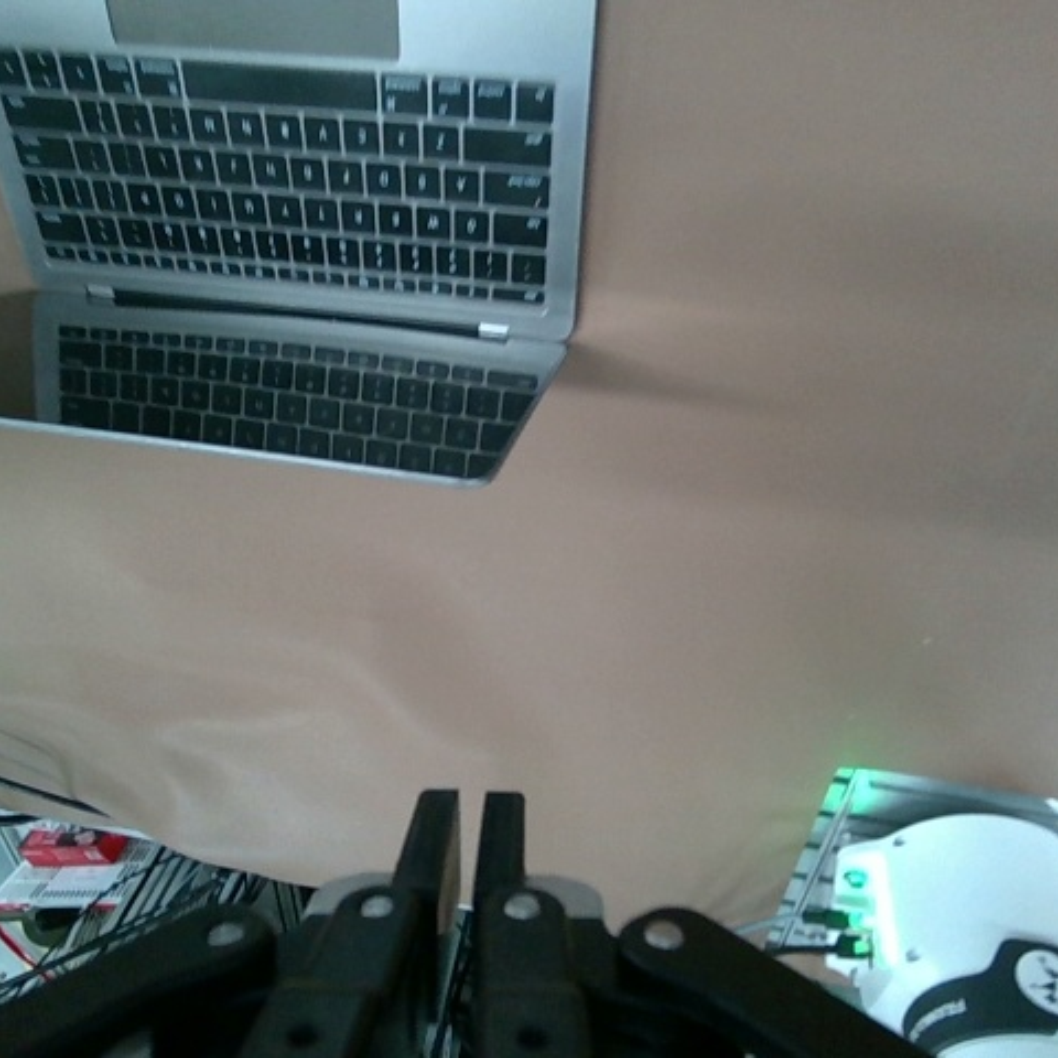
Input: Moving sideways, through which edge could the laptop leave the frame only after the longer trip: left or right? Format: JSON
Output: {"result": "right"}
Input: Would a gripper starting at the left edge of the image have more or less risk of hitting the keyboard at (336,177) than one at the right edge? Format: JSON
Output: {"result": "more"}
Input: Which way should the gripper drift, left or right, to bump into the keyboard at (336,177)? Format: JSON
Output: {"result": "left"}
